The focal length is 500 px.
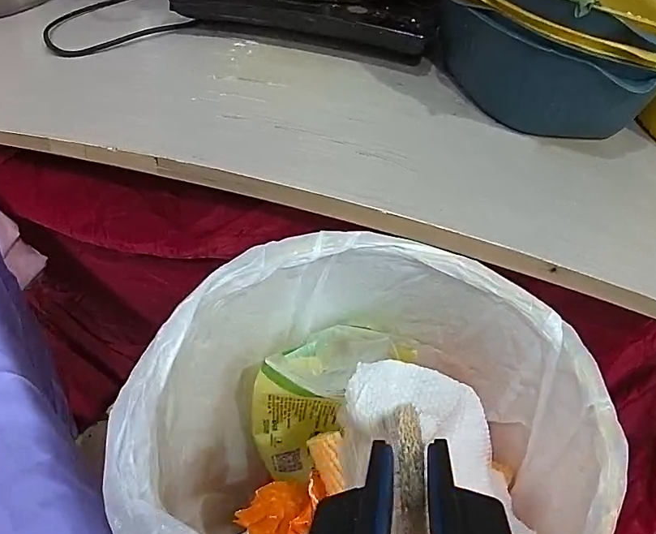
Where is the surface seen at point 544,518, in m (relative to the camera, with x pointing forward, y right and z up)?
(0.250, 0.126, -0.150)

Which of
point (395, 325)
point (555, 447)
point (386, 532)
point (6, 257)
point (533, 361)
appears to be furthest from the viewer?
point (6, 257)

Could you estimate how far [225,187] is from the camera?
1.095 ft

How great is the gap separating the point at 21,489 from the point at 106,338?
567mm

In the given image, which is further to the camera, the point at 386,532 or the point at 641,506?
the point at 641,506

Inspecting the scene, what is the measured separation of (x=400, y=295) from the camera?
0.323 metres

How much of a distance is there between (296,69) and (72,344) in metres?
0.624

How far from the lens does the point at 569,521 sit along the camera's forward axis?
0.716ft

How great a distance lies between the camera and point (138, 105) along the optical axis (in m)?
0.385

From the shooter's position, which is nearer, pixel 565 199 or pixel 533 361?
pixel 533 361

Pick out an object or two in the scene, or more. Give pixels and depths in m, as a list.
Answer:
- yellow-green packet [291, 413]: 0.291 m
- bin [214, 365]: 0.275 m
- table [326, 139]: 0.361 m

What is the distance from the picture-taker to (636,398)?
1.735 feet

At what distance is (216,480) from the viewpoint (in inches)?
11.56

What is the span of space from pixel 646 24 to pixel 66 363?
3.096ft

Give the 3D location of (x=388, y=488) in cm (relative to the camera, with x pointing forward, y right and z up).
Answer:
(9.5, 1.1, -4.5)

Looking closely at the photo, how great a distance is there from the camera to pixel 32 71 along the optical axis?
0.441 meters

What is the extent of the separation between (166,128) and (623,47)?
34.6 cm

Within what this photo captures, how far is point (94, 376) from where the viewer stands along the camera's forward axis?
2.705ft
